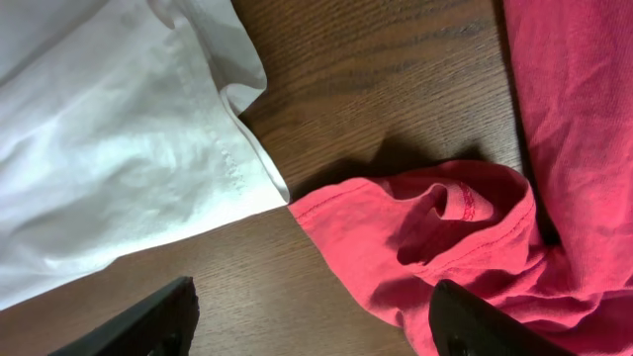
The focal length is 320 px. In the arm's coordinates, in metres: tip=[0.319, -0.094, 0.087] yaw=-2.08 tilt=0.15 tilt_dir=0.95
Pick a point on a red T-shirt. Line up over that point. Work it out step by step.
Red T-shirt: at (554, 148)
Spot straight below the gripper: (340, 170)
Gap right in the picture ≈ 0.099 m
Gap up in the picture ≈ 0.023 m
Picture right, in the arm's axes = (cos(yaw), sin(yaw)) = (cos(-2.08), sin(-2.08)) = (-0.487, -0.873)
Picture up, in the arm's axes = (-sin(yaw), cos(yaw)) = (0.873, -0.487)
Move = gap right · picture right + gap up · picture up = 0.099 · (-0.487, -0.873) + 0.023 · (0.873, -0.487) = (-0.028, -0.098) m
New position = tip + move = (0.319, -0.094) + (-0.028, -0.098) = (0.291, -0.192) m
Distance to move = √((-0.028)² + (-0.098)²) = 0.102 m
Already lined up (within 0.02 m)? 0.102 ≥ 0.02, so no
